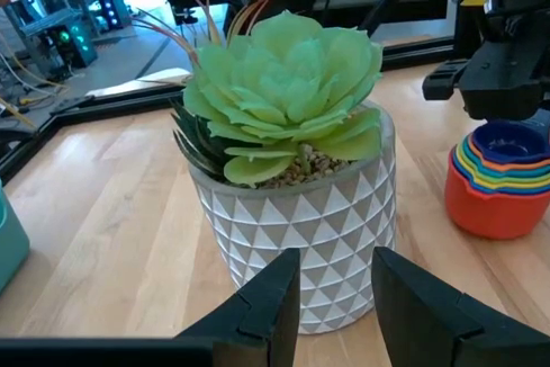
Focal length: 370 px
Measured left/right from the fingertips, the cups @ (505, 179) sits 0.136 m right.
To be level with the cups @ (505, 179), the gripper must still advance 0.161 m.
